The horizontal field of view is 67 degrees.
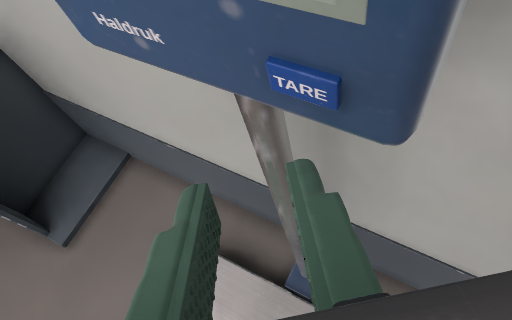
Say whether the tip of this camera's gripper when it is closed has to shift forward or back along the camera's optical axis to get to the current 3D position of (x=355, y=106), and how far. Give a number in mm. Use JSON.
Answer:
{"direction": "forward", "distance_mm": 19}

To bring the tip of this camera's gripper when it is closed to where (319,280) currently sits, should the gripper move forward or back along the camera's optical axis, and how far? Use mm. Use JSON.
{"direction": "back", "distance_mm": 65}

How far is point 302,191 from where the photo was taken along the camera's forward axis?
0.406ft

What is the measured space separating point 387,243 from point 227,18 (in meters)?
0.573

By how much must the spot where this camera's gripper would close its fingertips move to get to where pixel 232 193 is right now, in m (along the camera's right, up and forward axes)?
(-0.051, -0.062, 0.723)

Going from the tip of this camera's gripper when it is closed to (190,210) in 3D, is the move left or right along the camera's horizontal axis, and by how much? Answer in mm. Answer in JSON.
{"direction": "left", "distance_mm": 20}

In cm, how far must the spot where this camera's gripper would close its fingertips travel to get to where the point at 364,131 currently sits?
6.7

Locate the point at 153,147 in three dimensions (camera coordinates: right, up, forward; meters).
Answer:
(-0.229, 0.028, 0.873)

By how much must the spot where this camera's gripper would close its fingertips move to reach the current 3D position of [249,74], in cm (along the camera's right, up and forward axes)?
(-0.2, 5.5, 3.9)

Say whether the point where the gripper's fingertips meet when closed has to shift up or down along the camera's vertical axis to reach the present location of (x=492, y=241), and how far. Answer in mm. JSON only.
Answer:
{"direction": "down", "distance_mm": 85}

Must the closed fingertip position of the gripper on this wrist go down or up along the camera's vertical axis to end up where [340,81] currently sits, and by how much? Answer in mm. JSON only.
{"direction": "up", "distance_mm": 45}

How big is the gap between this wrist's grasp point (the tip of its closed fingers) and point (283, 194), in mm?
251

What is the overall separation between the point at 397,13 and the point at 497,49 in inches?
6.70

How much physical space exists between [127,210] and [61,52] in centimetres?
46.5

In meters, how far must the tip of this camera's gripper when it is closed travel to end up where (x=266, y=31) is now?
0.065

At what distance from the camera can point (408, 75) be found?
14.1 cm

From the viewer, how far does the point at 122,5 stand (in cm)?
19.5

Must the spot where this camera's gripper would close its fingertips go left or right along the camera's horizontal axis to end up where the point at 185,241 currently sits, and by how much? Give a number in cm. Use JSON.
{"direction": "left", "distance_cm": 1.9}

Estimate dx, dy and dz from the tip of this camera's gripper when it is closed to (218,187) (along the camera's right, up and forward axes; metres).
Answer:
(-0.084, -0.050, 0.740)

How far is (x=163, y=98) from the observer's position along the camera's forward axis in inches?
23.74
